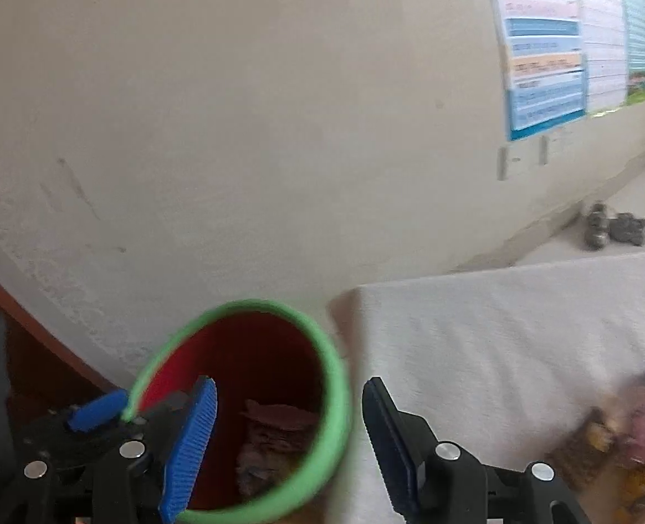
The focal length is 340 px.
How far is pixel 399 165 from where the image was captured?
1.922 ft

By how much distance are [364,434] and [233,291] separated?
0.408 m

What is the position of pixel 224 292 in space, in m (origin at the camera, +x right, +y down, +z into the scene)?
(-0.178, 0.054, 0.598)

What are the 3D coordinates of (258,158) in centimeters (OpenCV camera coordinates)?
(-9.2, -15.6, 48.4)

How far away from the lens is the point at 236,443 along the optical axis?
0.447 m

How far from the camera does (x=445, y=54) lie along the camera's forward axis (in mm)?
485

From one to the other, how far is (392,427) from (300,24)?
48.6 centimetres

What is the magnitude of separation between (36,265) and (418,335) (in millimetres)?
570

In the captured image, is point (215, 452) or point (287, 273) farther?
point (287, 273)

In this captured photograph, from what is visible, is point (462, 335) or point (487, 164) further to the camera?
point (487, 164)

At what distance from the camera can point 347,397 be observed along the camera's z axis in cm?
27.3

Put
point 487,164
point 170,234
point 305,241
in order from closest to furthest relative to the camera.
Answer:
point 170,234 → point 305,241 → point 487,164

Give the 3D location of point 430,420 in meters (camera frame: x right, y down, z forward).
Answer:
(0.094, 0.130, 0.255)

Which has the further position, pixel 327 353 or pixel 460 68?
pixel 460 68

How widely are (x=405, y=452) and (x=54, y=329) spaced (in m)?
0.666

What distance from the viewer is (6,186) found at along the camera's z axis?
0.325 meters

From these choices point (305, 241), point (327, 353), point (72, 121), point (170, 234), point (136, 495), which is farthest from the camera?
point (305, 241)

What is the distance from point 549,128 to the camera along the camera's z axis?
67.4 cm

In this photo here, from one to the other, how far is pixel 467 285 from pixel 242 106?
36.6 cm

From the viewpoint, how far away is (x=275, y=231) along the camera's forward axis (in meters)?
0.568

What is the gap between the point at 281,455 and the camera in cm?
39.9

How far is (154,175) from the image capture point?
1.418ft

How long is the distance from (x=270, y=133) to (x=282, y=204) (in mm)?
123
